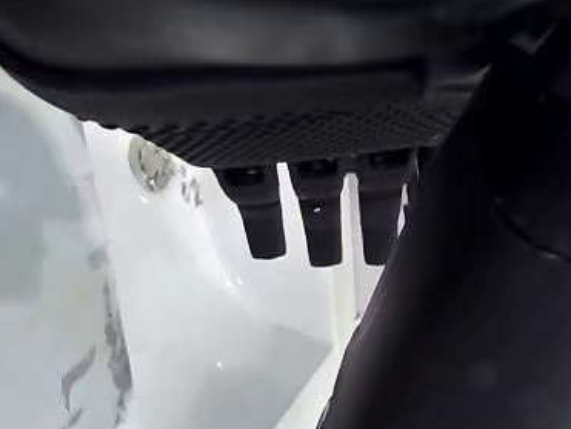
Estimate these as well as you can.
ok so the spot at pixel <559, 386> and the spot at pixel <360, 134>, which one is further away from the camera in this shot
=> spot at pixel <360, 134>
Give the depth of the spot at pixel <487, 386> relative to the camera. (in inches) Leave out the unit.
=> 2.4
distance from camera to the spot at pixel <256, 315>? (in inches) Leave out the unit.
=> 20.5
